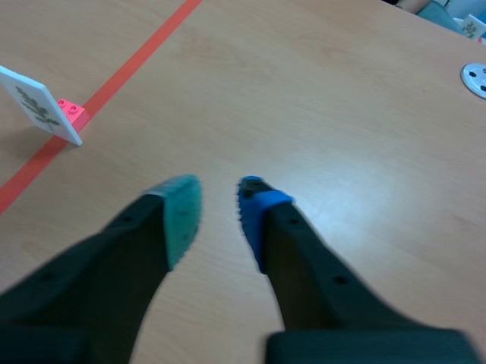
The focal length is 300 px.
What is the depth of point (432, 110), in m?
0.452
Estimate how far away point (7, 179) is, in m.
0.315
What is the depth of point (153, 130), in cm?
36.6
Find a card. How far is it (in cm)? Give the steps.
Position in the image: (34, 105)
Edge pixels: (10, 70), (72, 143)
Span in pixels = √((72 - 10)² + (143 - 70)²) = 96 px
Real span ≈ 9.7 cm
Depth = focal length × real span / span in pixels = 300 × 9.7 / 96 = 30.3 cm
